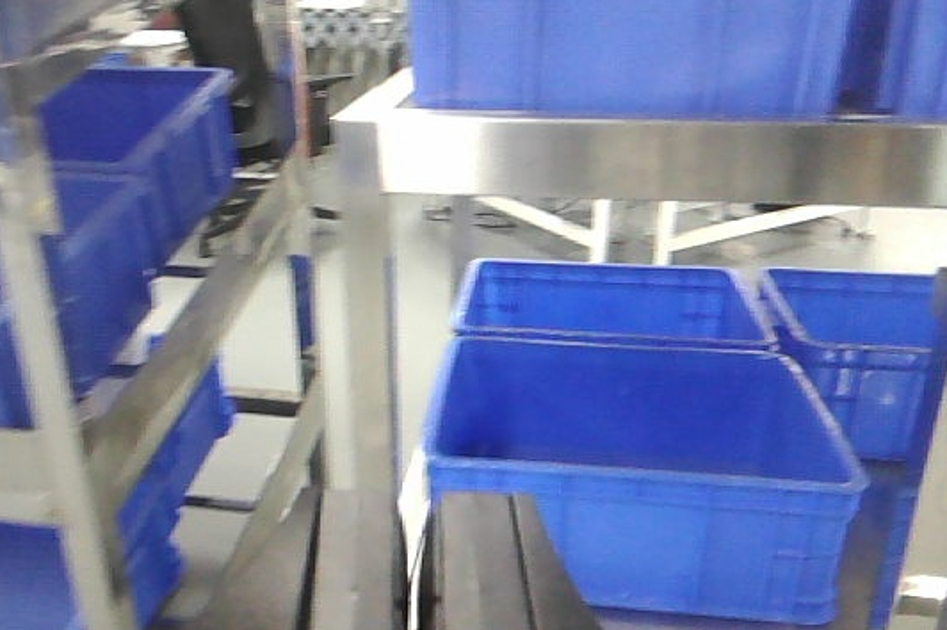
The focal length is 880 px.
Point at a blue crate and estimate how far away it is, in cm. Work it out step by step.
Location: (695, 477)
Edge pixels: (427, 458), (860, 494)
Span in pixels = √((860 − 427)² + (494 − 458)²) = 434 px
Physical span ≈ 40.3 cm
Distance from the camera = focal length × physical span ÷ span in pixels = 880 × 40.3 ÷ 434 = 81.7 cm
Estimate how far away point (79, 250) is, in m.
0.923
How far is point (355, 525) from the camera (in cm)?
10.0
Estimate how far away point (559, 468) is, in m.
0.841
